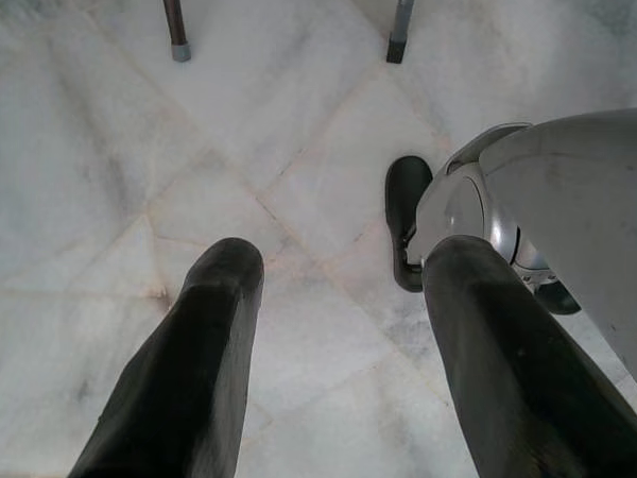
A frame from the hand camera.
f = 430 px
**Question:** I need the actual distance from the marble floor at pixel (108, 138) to pixel (267, 426), not the on-screen one. No need to be exact. Don't use digits.
**Answer:** five hundred one millimetres

**Question:** Camera-to-pixel (531, 64) range? No need to be exact. Don't use digits.
**Answer:** five hundred eighty-seven millimetres

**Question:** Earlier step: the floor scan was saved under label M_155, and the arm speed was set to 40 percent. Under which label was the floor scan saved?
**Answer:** The floor scan was saved under label M_155.

**Question:** What distance is the marble floor at pixel (108, 138) from the camera at? No need to be exact. Don't use digits.
**Answer:** six hundred twenty-two millimetres

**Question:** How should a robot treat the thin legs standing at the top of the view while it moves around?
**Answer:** It should steer clear of them so that it doesn't bump or tip whatever they support.

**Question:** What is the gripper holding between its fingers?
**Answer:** Nothing; it's empty.

**Question:** What distance separates pixel (391, 313) from the camera? No need to be exact. Don't use digits.
**Answer:** six hundred thirty-four millimetres

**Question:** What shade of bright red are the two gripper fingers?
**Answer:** They aren't red; they're black.

